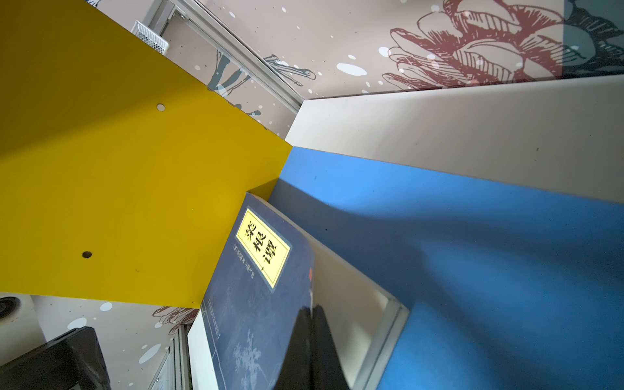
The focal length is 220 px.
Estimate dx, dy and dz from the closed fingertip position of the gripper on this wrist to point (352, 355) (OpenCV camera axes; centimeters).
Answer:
(2.0, 2.1, 0.8)

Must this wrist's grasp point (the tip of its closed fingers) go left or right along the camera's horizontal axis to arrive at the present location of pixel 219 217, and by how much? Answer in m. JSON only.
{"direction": "left", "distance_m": 0.096}

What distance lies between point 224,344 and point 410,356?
5.36 inches

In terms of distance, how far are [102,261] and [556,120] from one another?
16.96 inches

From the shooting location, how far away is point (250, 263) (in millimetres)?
180

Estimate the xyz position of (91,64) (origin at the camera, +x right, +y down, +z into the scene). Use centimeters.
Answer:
(-15.8, -8.6, 15.8)

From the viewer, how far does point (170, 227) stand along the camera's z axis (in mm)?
209

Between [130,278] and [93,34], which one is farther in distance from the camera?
[130,278]

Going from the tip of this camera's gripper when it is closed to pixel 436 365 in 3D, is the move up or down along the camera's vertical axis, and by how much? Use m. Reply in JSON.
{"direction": "down", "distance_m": 0.020}

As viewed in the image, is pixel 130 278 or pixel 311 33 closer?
pixel 130 278

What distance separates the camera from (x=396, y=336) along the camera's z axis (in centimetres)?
10.7

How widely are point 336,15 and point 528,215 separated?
350 mm

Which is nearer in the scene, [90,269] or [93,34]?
[93,34]

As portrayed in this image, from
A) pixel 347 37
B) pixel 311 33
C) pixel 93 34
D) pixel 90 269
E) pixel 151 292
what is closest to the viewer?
pixel 93 34

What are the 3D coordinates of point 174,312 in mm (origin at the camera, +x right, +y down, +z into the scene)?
(-410, 337, 656)

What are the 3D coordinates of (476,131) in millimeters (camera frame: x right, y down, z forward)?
(195, -66, 259)

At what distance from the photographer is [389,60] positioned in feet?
1.133

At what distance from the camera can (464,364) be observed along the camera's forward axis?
0.292 ft

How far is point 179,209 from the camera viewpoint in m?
0.210

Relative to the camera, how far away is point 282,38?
444mm

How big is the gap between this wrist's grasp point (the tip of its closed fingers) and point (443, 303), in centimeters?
6.3

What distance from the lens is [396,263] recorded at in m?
0.123

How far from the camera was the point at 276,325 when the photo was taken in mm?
127

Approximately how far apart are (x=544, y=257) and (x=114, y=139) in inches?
10.53

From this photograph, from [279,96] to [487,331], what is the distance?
2.124 ft

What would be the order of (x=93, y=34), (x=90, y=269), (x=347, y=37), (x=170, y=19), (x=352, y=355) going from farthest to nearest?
(x=170, y=19) → (x=347, y=37) → (x=90, y=269) → (x=93, y=34) → (x=352, y=355)

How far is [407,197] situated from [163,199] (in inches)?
8.05
